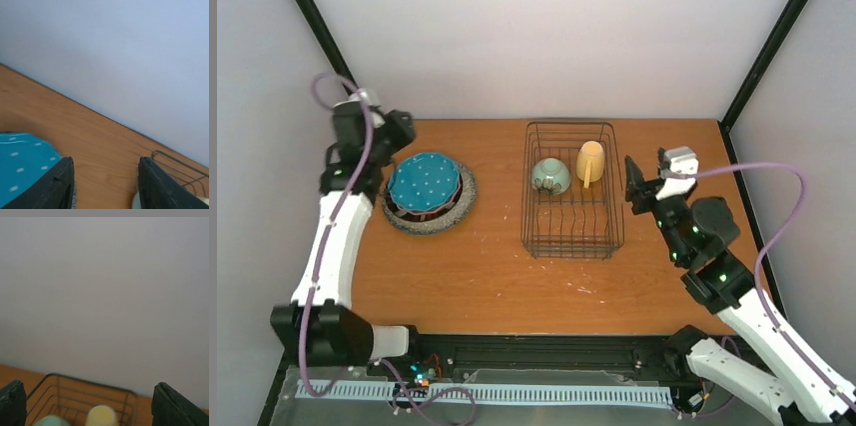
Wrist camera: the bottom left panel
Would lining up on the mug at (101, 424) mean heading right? yes
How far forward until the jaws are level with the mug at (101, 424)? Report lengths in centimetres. Ignoring sideways offset, the mug at (101, 424) is ahead of the fingertips along the gripper's pointing direction by 19.3 cm.
